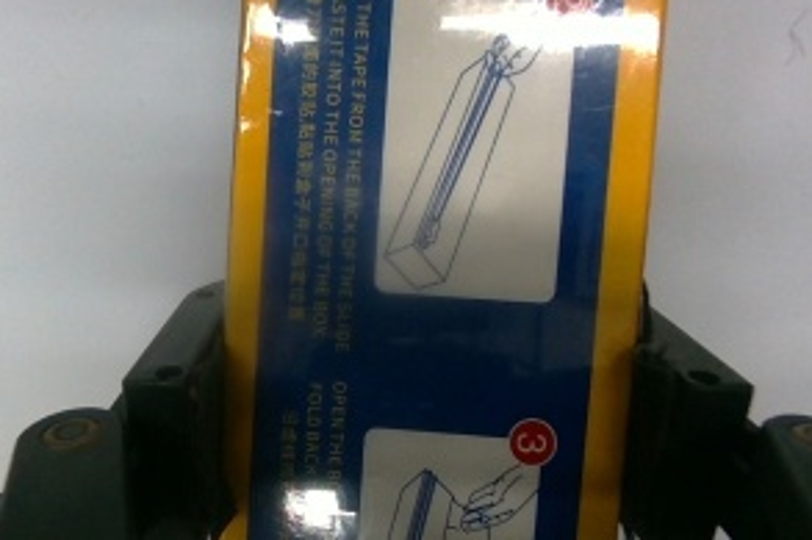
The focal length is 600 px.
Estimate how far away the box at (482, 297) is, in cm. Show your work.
Real size ≈ 5.4 cm
Edge pixels: (227, 283), (640, 307)
Apparent size = √((640 - 227)² + (307 - 283)²) = 414 px
Depth = focal length × real size / apparent size = 600 × 5.4 / 414 = 7.8 cm
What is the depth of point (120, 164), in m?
0.132
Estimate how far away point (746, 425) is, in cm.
7.0
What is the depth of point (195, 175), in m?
0.131
